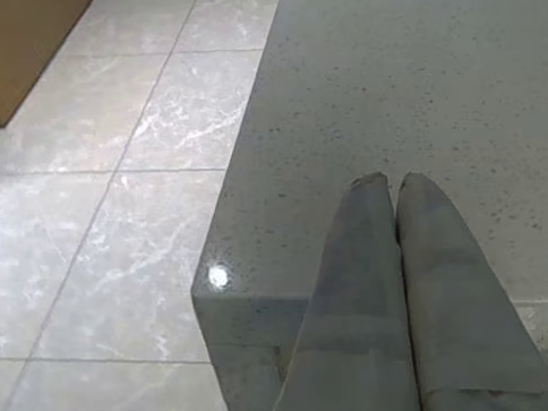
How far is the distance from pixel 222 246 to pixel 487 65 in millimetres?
204

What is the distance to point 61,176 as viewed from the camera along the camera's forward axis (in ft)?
5.280

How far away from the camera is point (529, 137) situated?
1.273 feet

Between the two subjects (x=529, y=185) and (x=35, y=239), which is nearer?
(x=529, y=185)

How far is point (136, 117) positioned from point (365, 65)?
4.331ft

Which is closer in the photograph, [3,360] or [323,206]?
[323,206]

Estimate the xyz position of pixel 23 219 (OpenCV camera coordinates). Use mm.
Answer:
(-504, 29, 1525)

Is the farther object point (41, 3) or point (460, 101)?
point (41, 3)

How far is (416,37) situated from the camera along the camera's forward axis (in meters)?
0.485

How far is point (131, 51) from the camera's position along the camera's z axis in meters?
1.952

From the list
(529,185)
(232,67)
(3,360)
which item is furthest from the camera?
(232,67)

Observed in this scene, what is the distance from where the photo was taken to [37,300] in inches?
53.16

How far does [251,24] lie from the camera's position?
1961 mm

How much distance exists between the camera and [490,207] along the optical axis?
35.4 cm

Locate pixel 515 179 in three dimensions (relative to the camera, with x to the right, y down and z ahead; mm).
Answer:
(122, -13, 365)

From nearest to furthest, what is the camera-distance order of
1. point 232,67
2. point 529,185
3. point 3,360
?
point 529,185, point 3,360, point 232,67

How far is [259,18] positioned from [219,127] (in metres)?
0.458

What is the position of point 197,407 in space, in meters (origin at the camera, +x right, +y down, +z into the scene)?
(-0.116, 0.310, 1.127)

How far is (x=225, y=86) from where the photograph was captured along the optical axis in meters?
1.768

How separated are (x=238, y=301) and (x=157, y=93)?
4.907 ft

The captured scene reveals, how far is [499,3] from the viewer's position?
0.507m

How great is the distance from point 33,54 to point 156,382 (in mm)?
1122

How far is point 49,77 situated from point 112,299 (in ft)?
2.670
